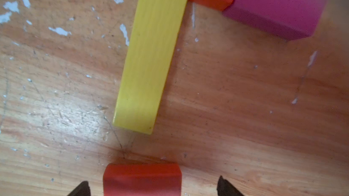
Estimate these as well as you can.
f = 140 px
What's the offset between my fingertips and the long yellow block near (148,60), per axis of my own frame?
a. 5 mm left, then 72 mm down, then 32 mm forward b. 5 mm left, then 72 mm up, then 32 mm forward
b
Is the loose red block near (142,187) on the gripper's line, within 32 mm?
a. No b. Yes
b
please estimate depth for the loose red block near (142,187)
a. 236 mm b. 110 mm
b
